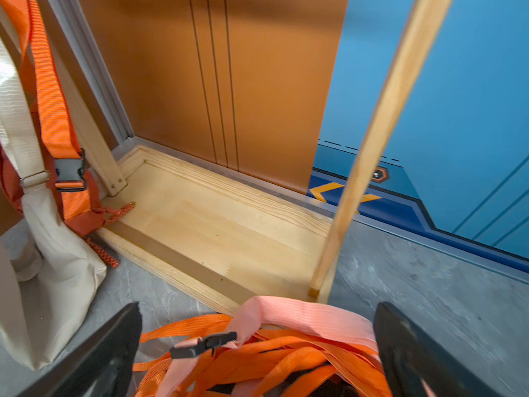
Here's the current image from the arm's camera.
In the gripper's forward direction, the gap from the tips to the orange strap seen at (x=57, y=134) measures 26.9 cm.
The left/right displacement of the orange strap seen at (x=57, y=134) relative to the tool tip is 29.3 cm left.
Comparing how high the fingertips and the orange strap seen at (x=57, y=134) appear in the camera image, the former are lower.
